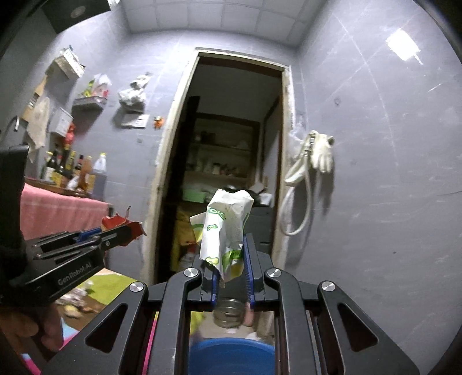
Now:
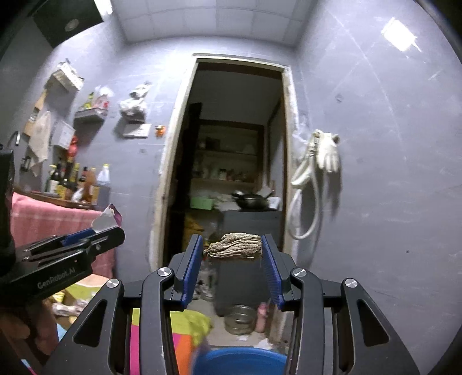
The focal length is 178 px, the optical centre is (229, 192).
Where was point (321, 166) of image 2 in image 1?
[315, 166]
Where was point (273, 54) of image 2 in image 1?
[274, 53]
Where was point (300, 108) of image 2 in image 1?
[297, 109]
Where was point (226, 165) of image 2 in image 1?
[220, 159]
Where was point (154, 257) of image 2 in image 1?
[147, 248]
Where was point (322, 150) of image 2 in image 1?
[317, 151]
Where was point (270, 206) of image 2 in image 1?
[262, 202]
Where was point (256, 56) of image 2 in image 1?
[258, 53]
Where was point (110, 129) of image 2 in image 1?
[108, 118]
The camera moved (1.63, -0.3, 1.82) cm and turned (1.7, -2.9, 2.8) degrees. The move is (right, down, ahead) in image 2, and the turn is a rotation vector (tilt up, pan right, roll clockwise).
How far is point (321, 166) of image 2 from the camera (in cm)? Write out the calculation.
Same point in image 1: (315, 166)
Lens distortion: too large to triangulate
Depth by eye ≈ 66.4 cm
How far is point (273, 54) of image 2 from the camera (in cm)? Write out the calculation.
Same point in image 1: (274, 53)
Lens distortion: too large to triangulate
Depth by eye ≈ 110.7 cm
